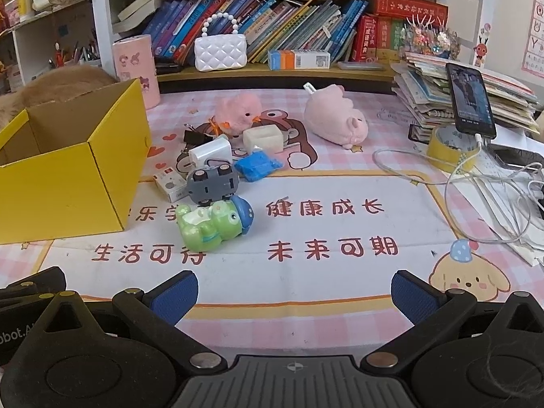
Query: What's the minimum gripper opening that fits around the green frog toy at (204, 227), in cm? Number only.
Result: 4.0
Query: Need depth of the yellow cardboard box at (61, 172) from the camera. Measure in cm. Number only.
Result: 23.8
